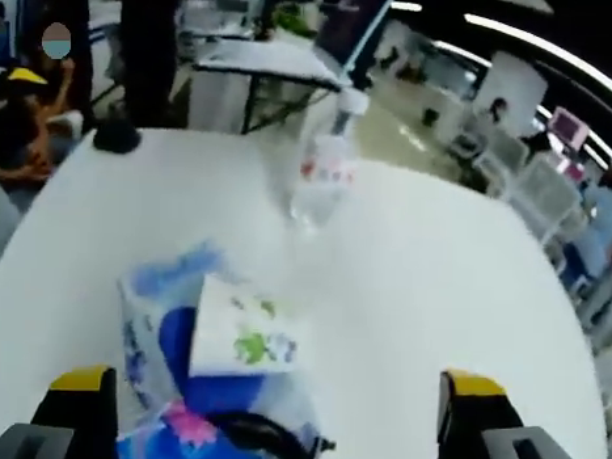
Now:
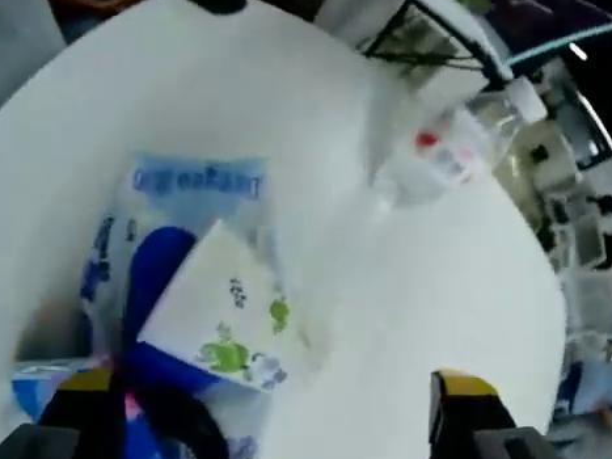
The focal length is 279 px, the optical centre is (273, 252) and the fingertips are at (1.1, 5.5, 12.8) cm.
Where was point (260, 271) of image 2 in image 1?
[242, 287]
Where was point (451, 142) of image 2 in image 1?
[322, 161]
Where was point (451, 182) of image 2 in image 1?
[340, 187]
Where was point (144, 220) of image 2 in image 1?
[154, 312]
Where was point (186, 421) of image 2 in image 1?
[254, 430]
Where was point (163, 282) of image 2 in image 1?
[188, 336]
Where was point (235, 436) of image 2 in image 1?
[296, 426]
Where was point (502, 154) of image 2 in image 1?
[359, 145]
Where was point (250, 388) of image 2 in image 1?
[283, 373]
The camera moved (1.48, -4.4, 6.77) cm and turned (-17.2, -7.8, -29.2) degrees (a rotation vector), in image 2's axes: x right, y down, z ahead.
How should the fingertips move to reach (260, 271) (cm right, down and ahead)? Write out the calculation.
Same point in image 1: (242, 287)
Lens distortion: small
Corrected for the turn = (242, 287) rotated by (17.2, 7.8, 29.2) degrees = (287, 196)
Disparity in y = 196 − 271 = -75 px
Pixels from centre = 196 − 252 = -56 px
Depth = (focal length × move down − pixels from centre × move ahead) ÷ disparity = (279 × (-4.4) − (-56) × 6.77) ÷ (-75) = (-1227.6 − (-379.12)) ÷ (-75) = -848.48 ÷ (-75) = 11.3 cm
Right of the camera = (x − centre x) × depth ÷ focal length = (260 − 273) × 11.3 ÷ 279 = -0.5 cm
Down from the camera = (y − centre y) × depth ÷ focal length = (271 − 252) × 11.3 ÷ 279 = 0.8 cm
From the fingertips = (right, down, depth) − fingertips = (-0.5, 0.8, 11.3) − (1.1, 5.5, 12.8) = (-1.6, -4.7, -1.5) cm
Between the fingers? no
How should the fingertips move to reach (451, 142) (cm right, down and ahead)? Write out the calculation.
Same point in image 1: (322, 161)
Lens distortion: too large to triangulate
Depth ≈ 16.3 cm
Right of the camera ≈ 13.1 cm
Down from the camera ≈ -8.1 cm
From the fingertips = (right, down, depth) − fingertips = (13.1, -8.1, 16.3) − (1.1, 5.5, 12.8) = (12.0, -13.6, 3.5) cm
Between the fingers? no
